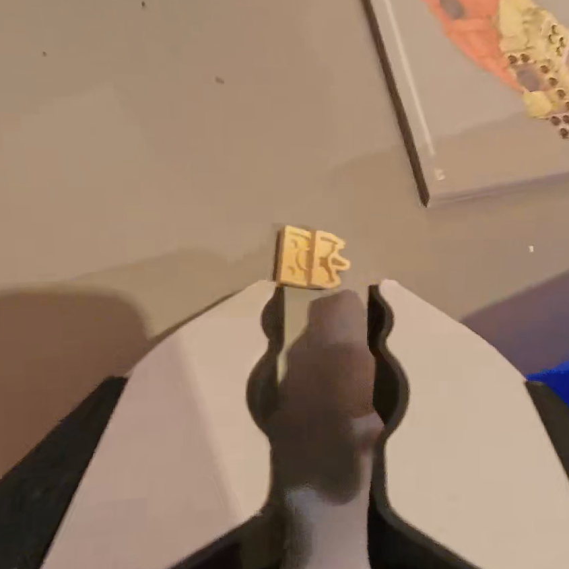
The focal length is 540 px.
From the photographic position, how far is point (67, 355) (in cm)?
14.2

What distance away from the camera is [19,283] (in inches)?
5.68

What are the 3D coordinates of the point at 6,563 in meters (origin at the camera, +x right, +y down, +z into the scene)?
(-0.033, 0.034, 0.065)

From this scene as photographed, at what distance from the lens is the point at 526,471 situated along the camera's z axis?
0.073 metres

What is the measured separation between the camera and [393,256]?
165 millimetres

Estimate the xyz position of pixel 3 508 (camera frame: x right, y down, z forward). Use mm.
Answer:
(-37, 30, 72)

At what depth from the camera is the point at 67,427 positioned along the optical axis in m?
0.085

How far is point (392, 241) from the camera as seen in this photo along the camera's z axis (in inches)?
6.54

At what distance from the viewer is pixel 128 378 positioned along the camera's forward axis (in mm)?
95

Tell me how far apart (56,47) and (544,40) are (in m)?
0.157

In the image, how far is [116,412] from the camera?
0.088 meters

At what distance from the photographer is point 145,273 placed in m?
0.151

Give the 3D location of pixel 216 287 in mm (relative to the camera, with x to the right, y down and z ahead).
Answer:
(-18, 2, 153)
